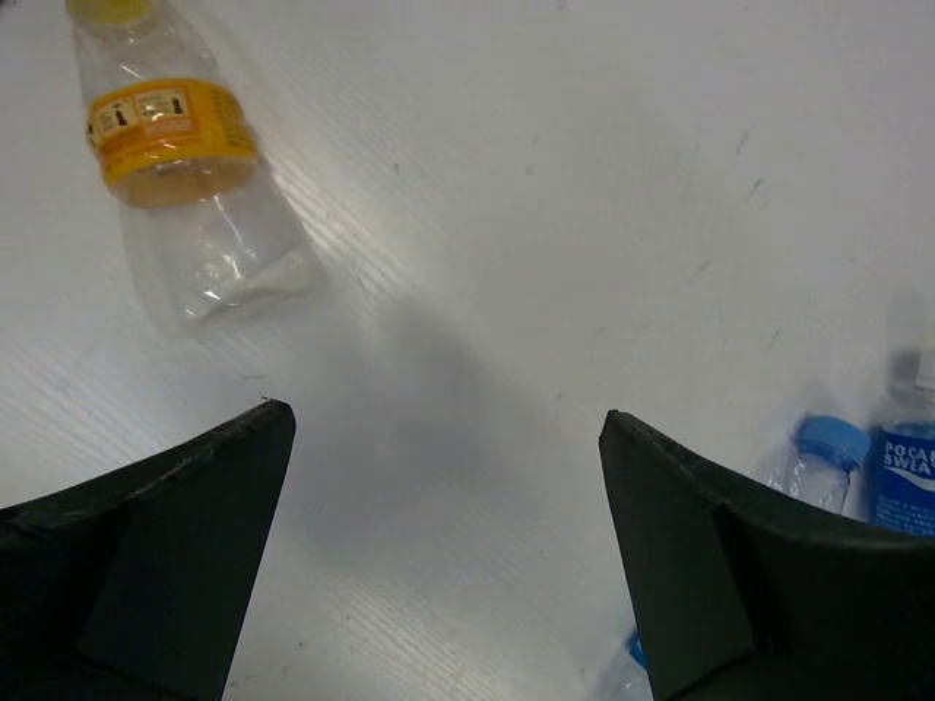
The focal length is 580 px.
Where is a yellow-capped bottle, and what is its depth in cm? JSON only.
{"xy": [219, 247], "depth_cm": 25.5}
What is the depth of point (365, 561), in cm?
28.9
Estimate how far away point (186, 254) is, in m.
0.253
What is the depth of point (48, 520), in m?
0.073
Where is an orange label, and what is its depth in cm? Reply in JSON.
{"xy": [154, 123], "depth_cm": 19.5}
